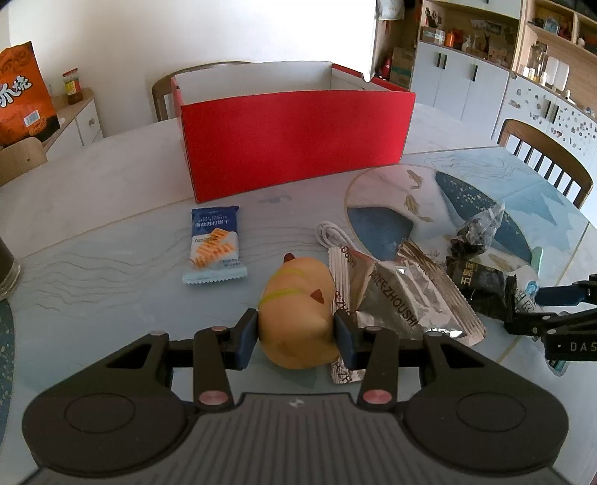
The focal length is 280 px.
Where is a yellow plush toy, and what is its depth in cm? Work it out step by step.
Location: (295, 305)
Opposite edges: (259, 313), (330, 309)
Size in the image = √((330 - 259)² + (313 - 309)²) = 71 px
Actual size ≈ 3.7 cm
Depth = focal length × actual size / size in the image = 280 × 3.7 / 71 = 14.6 cm
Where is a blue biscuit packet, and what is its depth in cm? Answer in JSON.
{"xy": [214, 243], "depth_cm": 21.8}
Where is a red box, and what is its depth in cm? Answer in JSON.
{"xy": [268, 123], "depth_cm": 24.7}
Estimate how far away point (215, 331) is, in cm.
10.0
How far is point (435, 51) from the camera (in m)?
1.779
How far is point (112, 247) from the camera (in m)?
0.231
